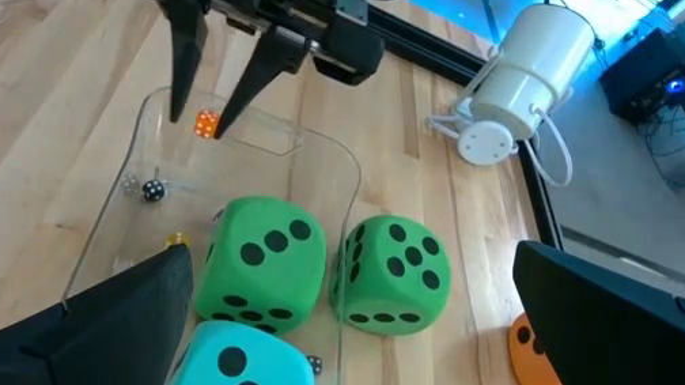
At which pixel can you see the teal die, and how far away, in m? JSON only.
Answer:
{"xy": [248, 384], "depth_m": 0.248}

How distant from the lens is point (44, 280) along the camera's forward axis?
0.30 m

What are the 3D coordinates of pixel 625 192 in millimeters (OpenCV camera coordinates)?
(1762, 0, 2827)

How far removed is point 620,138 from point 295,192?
137.97 inches

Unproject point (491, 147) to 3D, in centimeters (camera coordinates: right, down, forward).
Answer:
(19.4, -5.9, 59.2)

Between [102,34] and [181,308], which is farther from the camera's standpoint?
[102,34]

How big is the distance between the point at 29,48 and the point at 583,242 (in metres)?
2.47

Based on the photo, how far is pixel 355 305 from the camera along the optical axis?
359 millimetres

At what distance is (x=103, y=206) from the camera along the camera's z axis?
1.141 ft

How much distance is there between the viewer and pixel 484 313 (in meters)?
0.47

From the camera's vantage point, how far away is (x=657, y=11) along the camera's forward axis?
3.87 metres

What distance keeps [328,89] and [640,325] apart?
1.714 ft

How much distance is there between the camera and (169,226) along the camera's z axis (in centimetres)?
36.7

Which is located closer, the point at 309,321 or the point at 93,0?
the point at 309,321

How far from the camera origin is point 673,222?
2890 millimetres

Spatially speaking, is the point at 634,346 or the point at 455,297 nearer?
the point at 634,346

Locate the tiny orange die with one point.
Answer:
(204, 124)

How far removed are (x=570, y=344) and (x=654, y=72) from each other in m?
3.92

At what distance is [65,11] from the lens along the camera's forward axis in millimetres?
445
